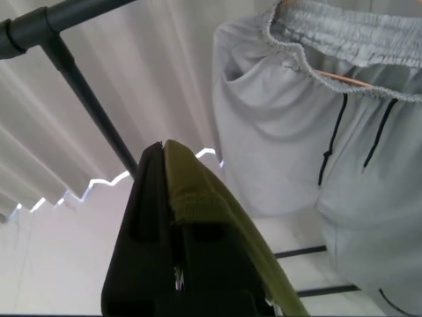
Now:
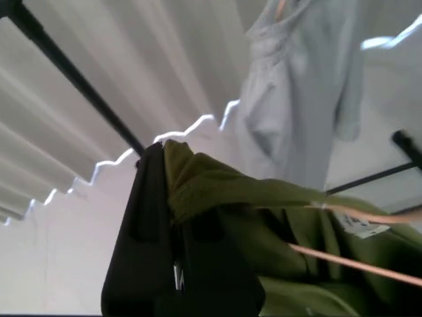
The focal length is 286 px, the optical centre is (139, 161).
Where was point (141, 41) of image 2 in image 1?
[158, 69]
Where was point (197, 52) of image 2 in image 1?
[211, 89]
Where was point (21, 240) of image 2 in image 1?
[1, 242]
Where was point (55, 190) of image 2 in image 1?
[44, 199]
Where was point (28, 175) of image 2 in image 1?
[21, 178]
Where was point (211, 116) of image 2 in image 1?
[213, 151]
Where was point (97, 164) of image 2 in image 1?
[91, 181]
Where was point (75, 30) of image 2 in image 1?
[96, 48]
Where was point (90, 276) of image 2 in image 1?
[65, 294]
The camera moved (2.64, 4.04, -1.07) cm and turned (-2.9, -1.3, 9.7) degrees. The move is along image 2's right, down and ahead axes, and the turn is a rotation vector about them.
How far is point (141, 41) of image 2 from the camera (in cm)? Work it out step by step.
Match in image 1: (158, 69)
Lens distortion: small
With the camera's turn undone = (158, 69) rotated by (2.9, 1.3, -9.7) degrees = (148, 50)
Shift in y = 50 - 41 = 9 px, too small to triangulate
Estimated depth: about 102.5 cm
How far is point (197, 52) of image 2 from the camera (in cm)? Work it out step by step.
Match in image 1: (211, 89)
Lens distortion: small
With the camera's turn undone = (211, 89) rotated by (2.9, 1.3, -9.7) degrees = (204, 61)
Shift in y = 61 - 52 = 9 px, too small to triangulate
Estimated depth: about 110.5 cm
